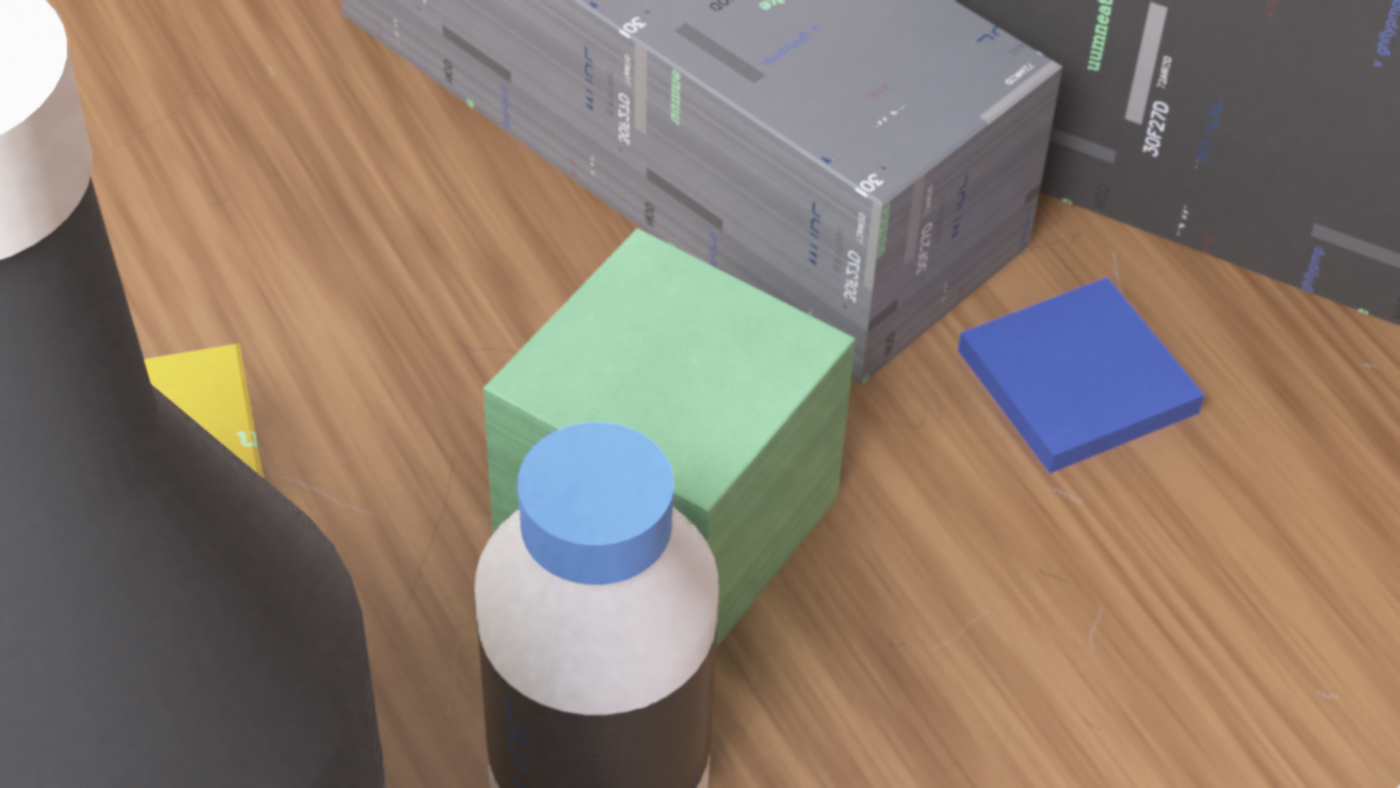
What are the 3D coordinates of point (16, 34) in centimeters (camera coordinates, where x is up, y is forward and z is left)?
(3.9, 26.6, 7.4)

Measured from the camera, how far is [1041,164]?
0.639 metres

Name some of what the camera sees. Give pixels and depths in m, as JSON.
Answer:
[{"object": "bottle", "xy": [597, 622], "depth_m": 0.477}, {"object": "block", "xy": [693, 394], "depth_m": 0.549}]

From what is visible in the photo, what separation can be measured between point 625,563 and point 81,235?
20.6cm

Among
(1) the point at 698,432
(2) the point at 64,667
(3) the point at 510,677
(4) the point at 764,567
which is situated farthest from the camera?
(4) the point at 764,567

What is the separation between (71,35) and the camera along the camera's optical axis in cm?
71.0

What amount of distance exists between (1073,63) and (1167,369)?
0.275 feet

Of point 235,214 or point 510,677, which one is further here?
point 235,214

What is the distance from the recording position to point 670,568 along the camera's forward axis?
0.482 m

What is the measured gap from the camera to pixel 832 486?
1.968ft

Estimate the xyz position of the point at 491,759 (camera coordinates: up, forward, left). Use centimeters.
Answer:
(-7.9, 53.3, 4.5)

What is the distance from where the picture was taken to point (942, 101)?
0.604m

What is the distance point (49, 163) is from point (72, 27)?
1.535 feet

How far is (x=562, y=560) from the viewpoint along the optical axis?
46.9 centimetres

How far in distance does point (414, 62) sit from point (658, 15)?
0.108 m

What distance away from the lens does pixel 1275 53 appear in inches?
23.86

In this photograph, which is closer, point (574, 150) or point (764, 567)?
point (764, 567)

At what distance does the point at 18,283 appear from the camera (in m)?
0.273
